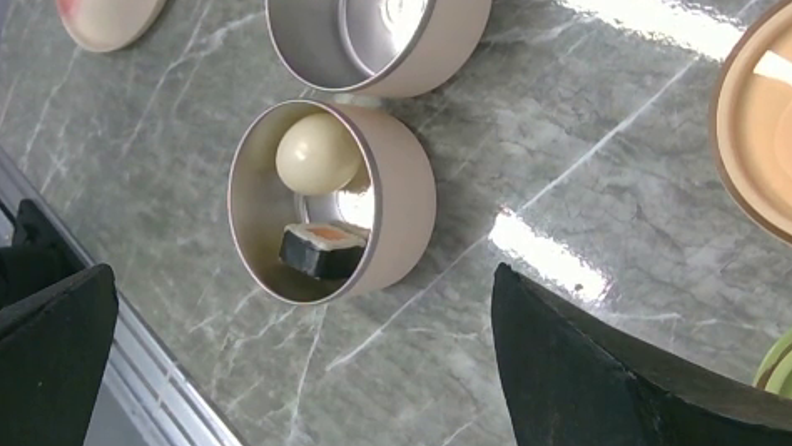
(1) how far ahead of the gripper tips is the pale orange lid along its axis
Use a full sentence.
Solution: In the pointing direction, the distance still to close between the jaws and the pale orange lid is 119 millimeters.
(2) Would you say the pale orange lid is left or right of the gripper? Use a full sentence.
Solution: In the photo, the pale orange lid is found to the right of the gripper.
